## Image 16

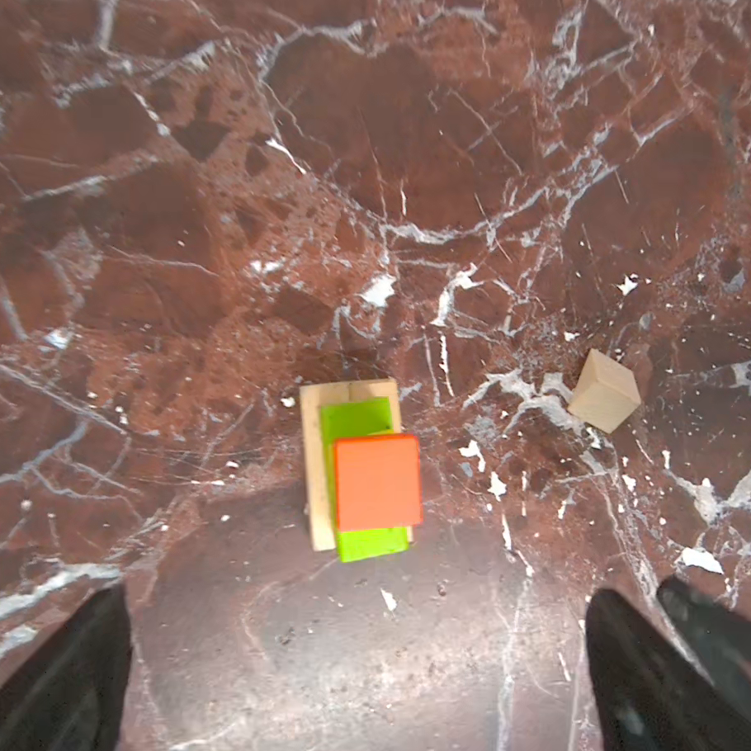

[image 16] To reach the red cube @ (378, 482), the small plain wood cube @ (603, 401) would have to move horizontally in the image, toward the left.
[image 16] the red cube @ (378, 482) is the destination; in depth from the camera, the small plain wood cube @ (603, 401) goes closer
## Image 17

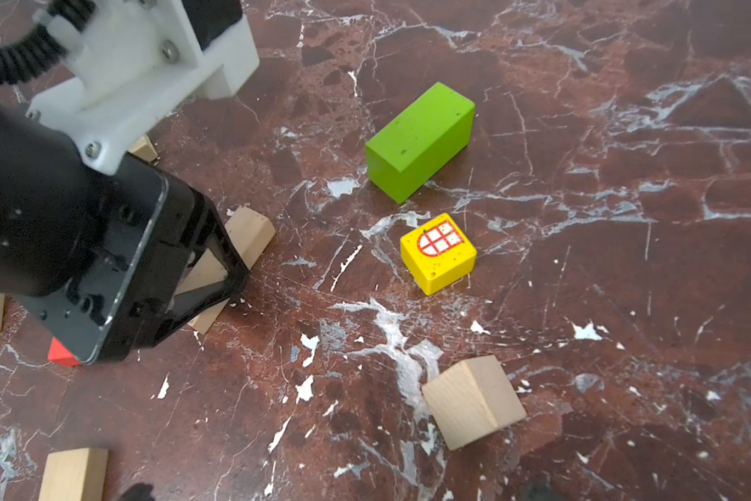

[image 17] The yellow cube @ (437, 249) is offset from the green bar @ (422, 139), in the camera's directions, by 3 mm to the right, 60 mm down and 18 mm back.
